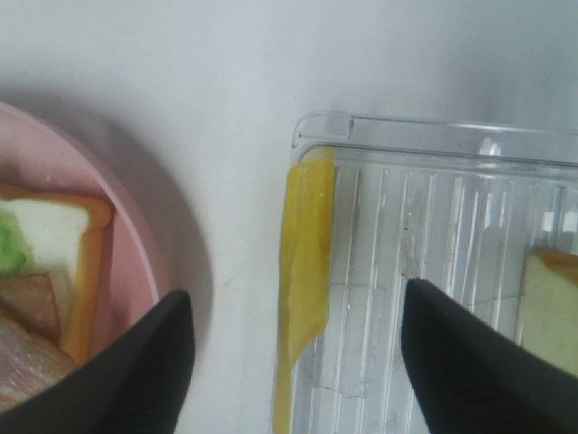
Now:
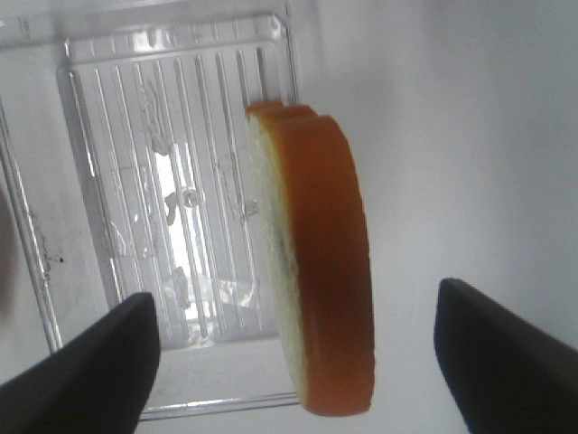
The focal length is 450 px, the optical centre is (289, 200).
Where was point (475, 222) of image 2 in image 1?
out of view
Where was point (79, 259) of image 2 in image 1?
[272, 378]
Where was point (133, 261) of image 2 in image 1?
[335, 397]
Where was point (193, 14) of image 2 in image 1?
[493, 135]
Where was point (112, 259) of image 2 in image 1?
[313, 388]
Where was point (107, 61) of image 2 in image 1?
[378, 164]
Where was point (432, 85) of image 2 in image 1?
out of view
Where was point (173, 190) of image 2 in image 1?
hidden
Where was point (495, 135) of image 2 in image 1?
out of view
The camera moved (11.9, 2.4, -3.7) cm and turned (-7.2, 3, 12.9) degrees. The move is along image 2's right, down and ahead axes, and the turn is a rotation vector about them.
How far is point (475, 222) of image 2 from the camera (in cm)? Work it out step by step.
Same point in image 1: out of view, so can't triangulate
Depth by eye ≈ 26.0 cm
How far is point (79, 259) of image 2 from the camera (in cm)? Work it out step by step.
Same point in image 1: (272, 378)
Lens distortion: small
Corrected for the turn = (272, 378) rotated by (7.2, -3, -12.9) degrees = (282, 318)
Parallax in x = 282 - 79 = 203 px
Pixels from centre = 282 - 289 = -7 px
Depth = (focal length * move right - pixels from centre * move ahead) / parallax = (450 * 11.9 - (-7) * (-3.7)) / 203 = (5355 - 25.9) / 203 = 5329.1 / 203 = 26.3 cm
